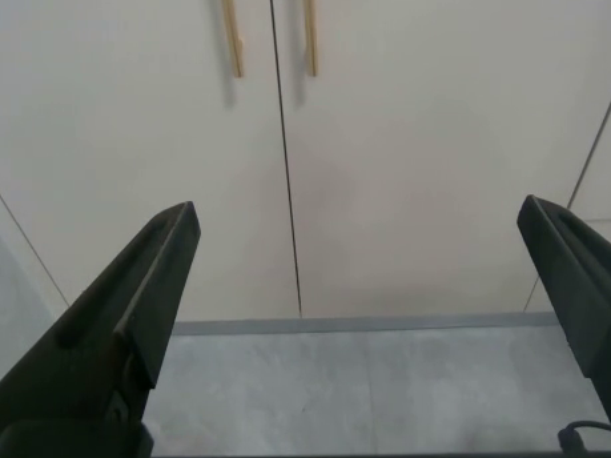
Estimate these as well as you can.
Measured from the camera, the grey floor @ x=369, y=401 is 756 mm away.
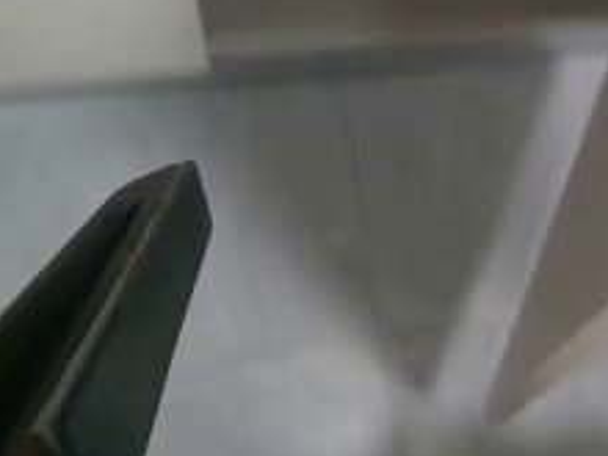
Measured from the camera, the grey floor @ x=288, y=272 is 847 mm away.
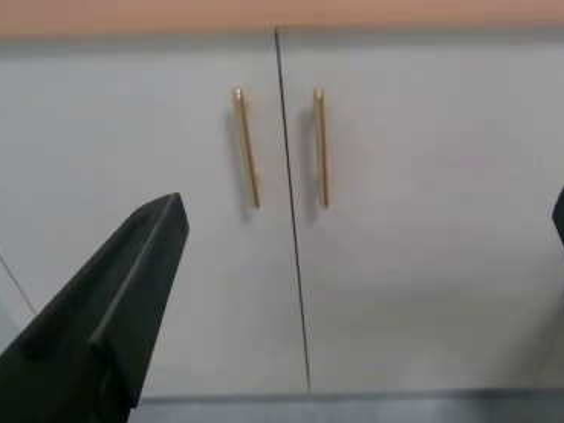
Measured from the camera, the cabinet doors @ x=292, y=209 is 607 mm away.
